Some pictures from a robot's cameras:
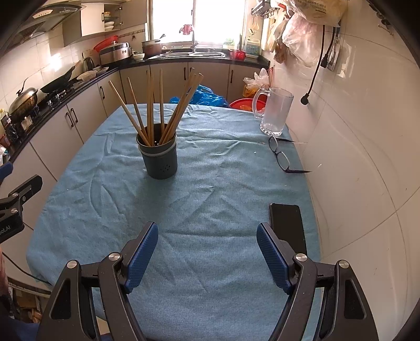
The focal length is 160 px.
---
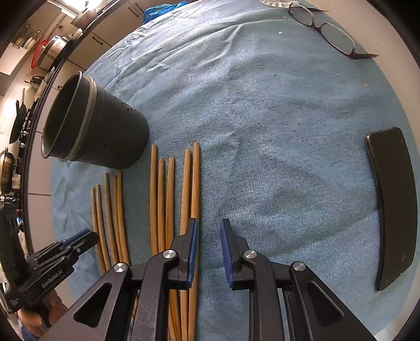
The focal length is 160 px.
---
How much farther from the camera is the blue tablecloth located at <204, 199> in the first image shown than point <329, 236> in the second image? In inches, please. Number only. 9.1
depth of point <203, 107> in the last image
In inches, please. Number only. 5.8
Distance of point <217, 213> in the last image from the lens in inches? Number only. 5.2
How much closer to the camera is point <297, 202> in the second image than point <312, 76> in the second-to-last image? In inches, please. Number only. 14.1
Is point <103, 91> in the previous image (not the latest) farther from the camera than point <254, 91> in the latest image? Yes
